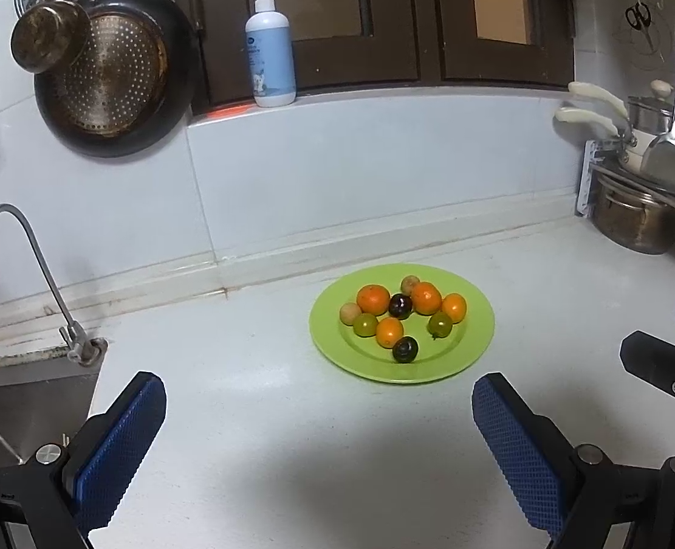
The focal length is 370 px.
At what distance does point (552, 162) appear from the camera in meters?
0.615

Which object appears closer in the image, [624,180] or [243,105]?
[243,105]

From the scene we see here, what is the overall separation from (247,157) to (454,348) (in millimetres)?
352

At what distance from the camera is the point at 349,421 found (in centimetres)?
33.4

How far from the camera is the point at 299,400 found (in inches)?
14.15

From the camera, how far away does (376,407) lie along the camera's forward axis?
34.4 centimetres

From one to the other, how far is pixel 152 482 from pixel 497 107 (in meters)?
0.684

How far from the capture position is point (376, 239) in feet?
1.880

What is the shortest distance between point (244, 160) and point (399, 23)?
331 mm

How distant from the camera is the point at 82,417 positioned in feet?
1.121

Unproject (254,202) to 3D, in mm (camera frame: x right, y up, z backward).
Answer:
(-116, 100, -505)

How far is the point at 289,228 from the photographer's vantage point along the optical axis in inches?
21.25

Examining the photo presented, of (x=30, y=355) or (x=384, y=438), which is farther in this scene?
(x=30, y=355)

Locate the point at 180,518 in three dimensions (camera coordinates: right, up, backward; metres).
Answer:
(-0.128, -0.206, -0.244)

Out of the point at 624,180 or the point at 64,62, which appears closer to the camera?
the point at 64,62

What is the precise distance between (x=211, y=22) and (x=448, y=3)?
38.2cm

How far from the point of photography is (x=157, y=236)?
486mm

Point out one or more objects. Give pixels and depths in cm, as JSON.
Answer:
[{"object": "soap bottle", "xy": [270, 50], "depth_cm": 41.0}, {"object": "green plate", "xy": [474, 341], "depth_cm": 38.7}]
